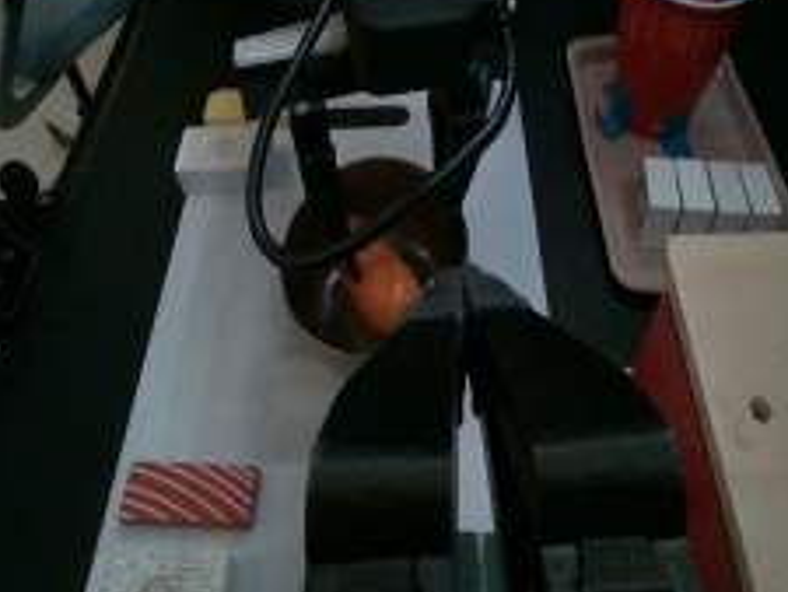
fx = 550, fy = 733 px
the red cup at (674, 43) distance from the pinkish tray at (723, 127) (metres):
0.11
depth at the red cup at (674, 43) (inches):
15
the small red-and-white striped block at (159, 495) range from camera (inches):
12
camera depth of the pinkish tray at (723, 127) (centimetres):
47
